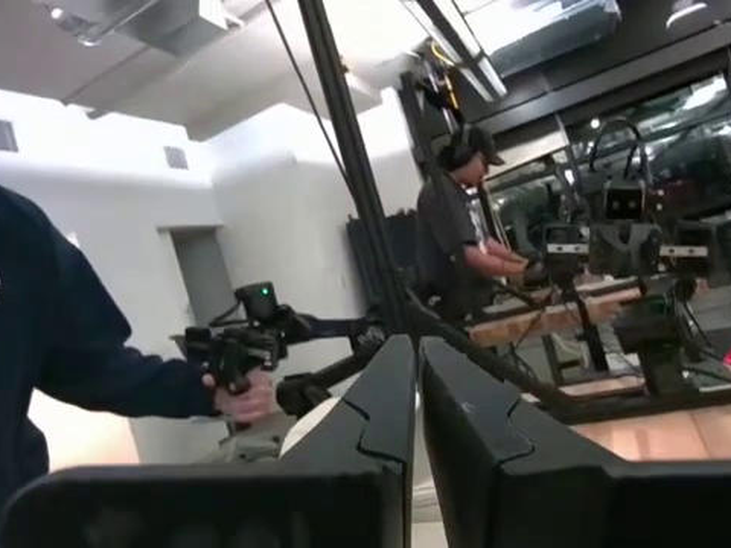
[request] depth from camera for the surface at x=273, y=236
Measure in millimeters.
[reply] 5136 millimeters
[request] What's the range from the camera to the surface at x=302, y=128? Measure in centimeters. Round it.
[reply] 517 centimeters
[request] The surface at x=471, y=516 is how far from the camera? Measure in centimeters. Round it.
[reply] 7 centimeters
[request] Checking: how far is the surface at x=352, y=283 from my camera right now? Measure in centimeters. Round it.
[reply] 528 centimeters
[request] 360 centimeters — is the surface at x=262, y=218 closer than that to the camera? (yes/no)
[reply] no
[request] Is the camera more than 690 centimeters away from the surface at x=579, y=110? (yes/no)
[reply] no
